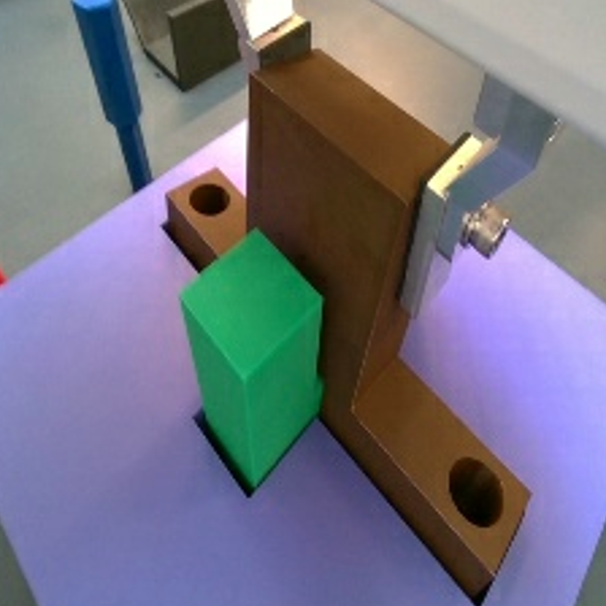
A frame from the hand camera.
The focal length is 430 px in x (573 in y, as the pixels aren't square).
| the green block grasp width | 4 centimeters |
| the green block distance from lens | 12 centimeters |
